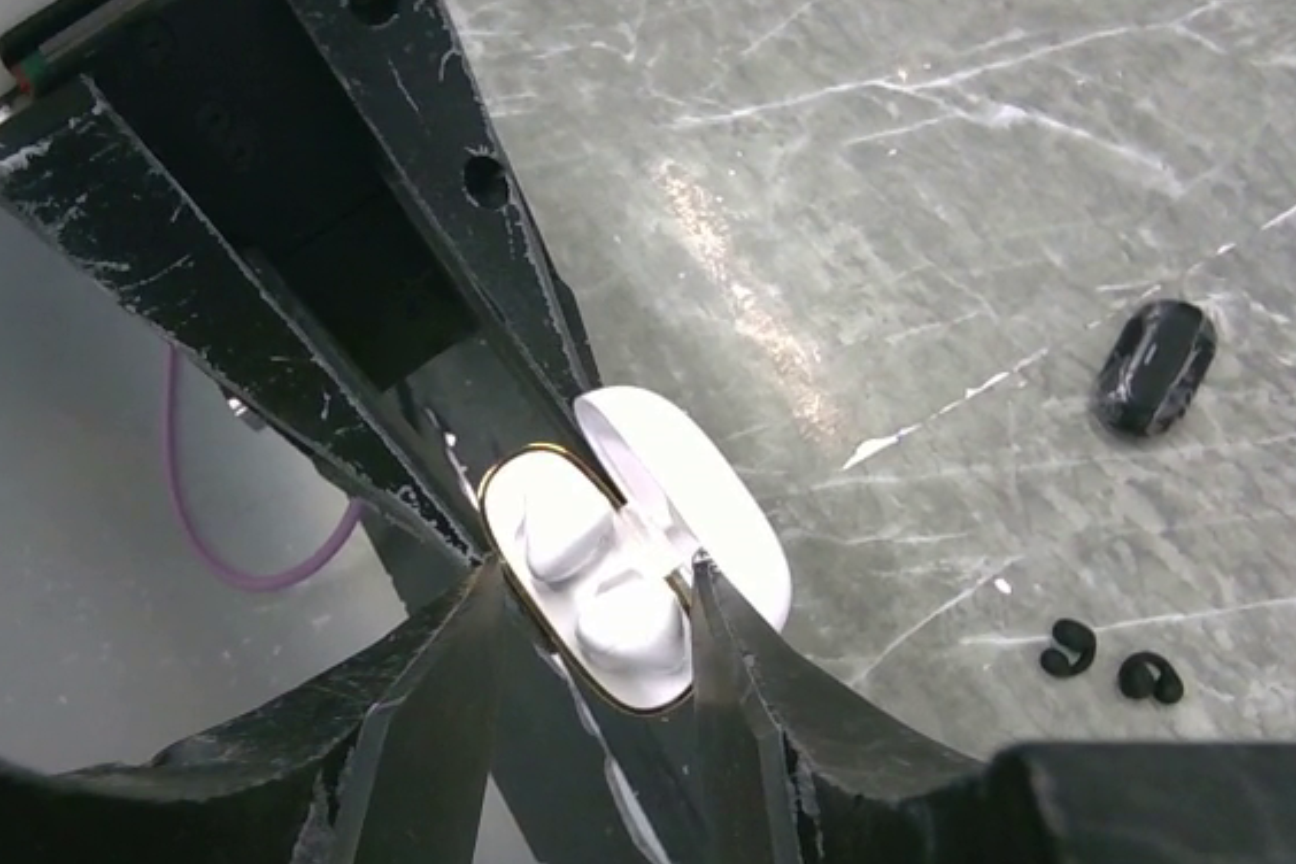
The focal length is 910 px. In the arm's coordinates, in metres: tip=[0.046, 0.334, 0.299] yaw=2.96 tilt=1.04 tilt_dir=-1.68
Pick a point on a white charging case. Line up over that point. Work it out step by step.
White charging case: pixel (596, 552)
Going straight down, the gripper lands at: (599, 591)
Offset right in the image ≈ -0.001 m
Offset up in the image ≈ 0.007 m
Image right, in the arm's axes = (cos(yaw), sin(yaw)) = (cos(2.96), sin(2.96)) = (-0.984, 0.181)
Image up, in the arm's axes = (-sin(yaw), cos(yaw)) = (-0.181, -0.984)
Move = offset right · image right + offset up · image up = -0.001 · (-0.984, 0.181) + 0.007 · (-0.181, -0.984) = (0.000, -0.007) m
Target = tip + move = (0.046, 0.334) + (0.000, -0.007) = (0.046, 0.327) m
Length of the move = √(0.000² + (-0.007)²) = 0.007 m
Lined up before the move (within 0.02 m)? 0.007 < 0.02, so yes
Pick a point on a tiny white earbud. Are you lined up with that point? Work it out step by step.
Tiny white earbud: pixel (633, 621)
Going straight down, the gripper lands at: (599, 591)
Offset right in the image ≈ 0.006 m
Offset up in the image ≈ -0.005 m
Image right, in the arm's axes = (cos(yaw), sin(yaw)) = (cos(2.96), sin(2.96)) = (-0.984, 0.181)
Image up, in the arm's axes = (-sin(yaw), cos(yaw)) = (-0.181, -0.984)
Move = offset right · image right + offset up · image up = 0.006 · (-0.984, 0.181) + (-0.005) · (-0.181, -0.984) = (-0.005, 0.006) m
Target = tip + move = (0.046, 0.334) + (-0.005, 0.006) = (0.041, 0.340) m
Length of the move = √((-0.005)² + 0.006²) = 0.008 m
Lined up (within 0.02 m)? 0.008 < 0.02, so yes
